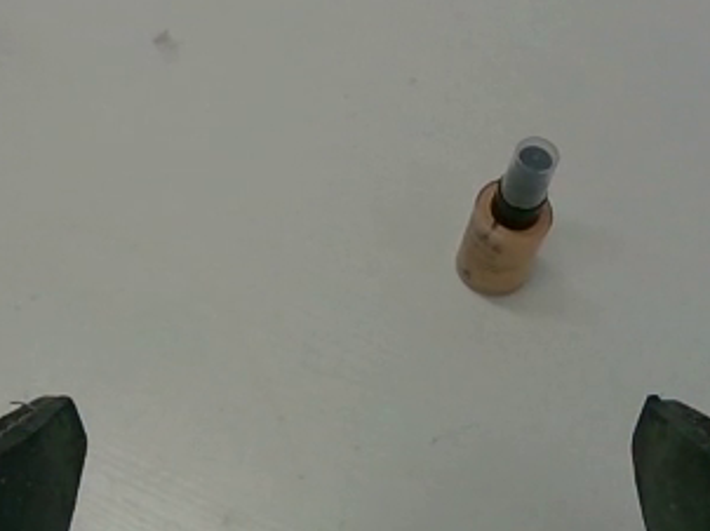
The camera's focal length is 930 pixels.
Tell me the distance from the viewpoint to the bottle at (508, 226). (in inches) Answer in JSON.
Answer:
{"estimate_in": 16.4}
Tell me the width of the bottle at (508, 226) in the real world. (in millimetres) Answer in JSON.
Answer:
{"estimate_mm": 35}
